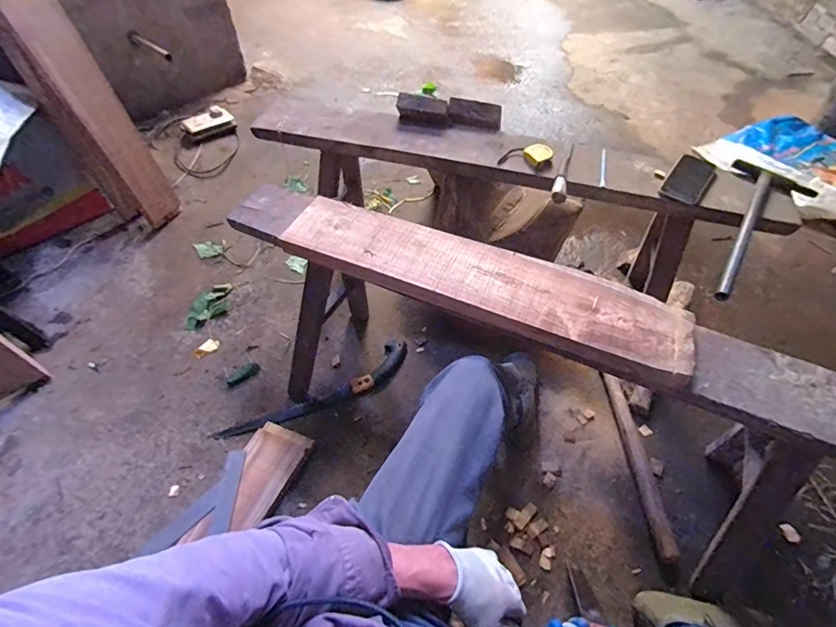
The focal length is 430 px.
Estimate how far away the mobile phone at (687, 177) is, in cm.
92.2
